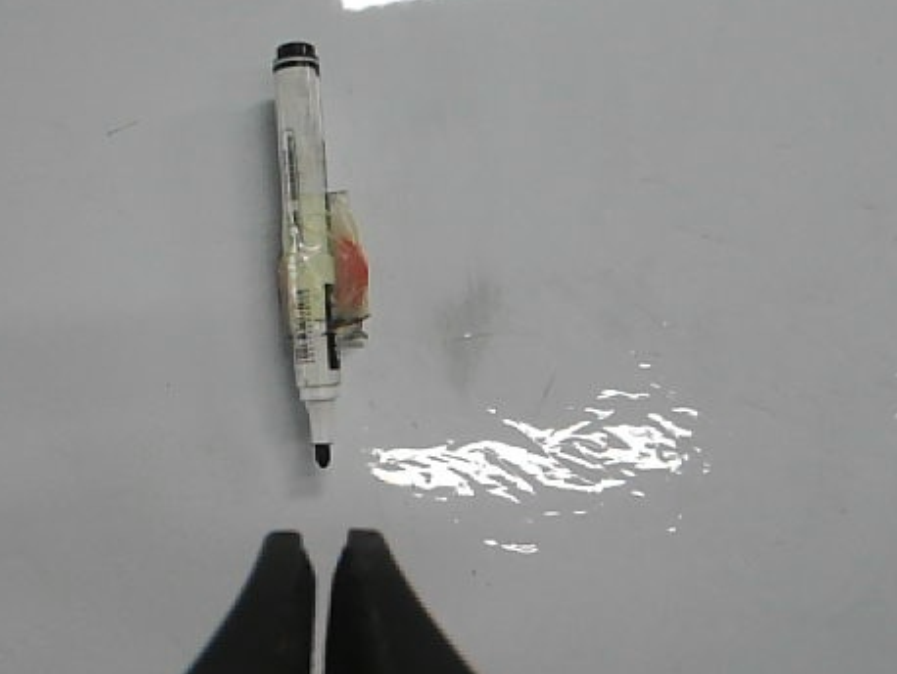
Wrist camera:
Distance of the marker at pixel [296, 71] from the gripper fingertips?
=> approx. 222 mm
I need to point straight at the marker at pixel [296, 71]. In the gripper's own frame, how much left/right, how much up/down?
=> left by 5 mm, then up by 40 mm
